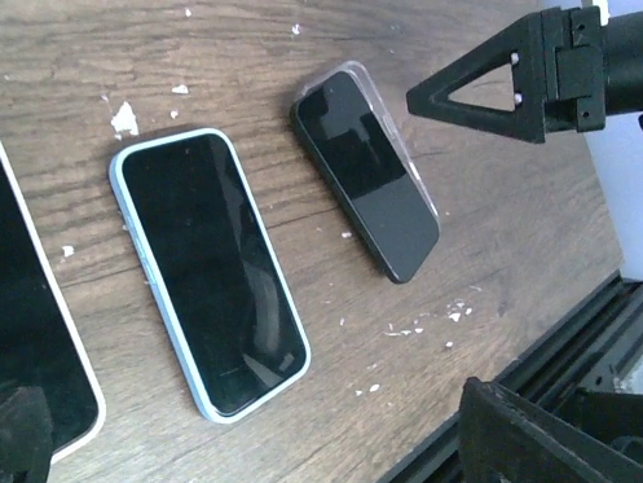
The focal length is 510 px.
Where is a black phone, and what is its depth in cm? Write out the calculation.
Location: (337, 124)
Endpoints: (318, 84), (425, 258)
Apparent span = √((425 - 318)² + (258 - 84)²) = 204 px
True span ≈ 15.0 cm
Depth = focal length · true span / apparent span = 510 · 15.0 / 204 = 37.5 cm
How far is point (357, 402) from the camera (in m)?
0.330
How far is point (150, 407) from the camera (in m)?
0.250
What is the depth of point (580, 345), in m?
0.521
